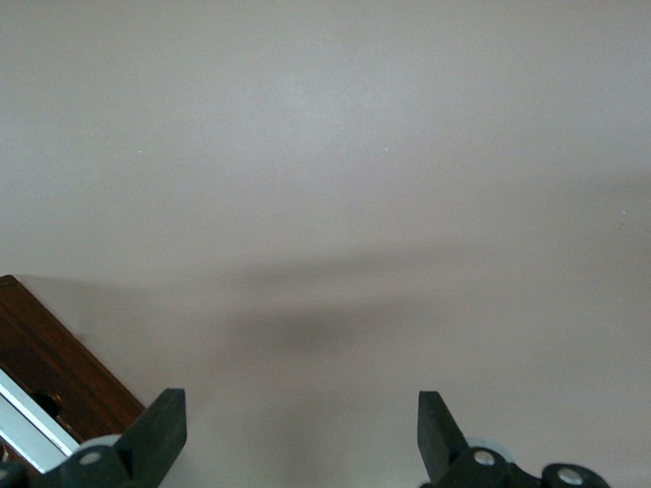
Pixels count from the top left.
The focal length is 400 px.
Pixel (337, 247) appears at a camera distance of 0.565 m.
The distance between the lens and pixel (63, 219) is 0.552 m.
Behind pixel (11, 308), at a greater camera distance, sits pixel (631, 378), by 0.081 m.
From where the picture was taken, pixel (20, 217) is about 0.551 m away.
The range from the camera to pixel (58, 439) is 0.445 m.
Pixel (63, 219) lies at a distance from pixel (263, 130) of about 0.311 m.
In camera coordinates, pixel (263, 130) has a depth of 0.527 m.
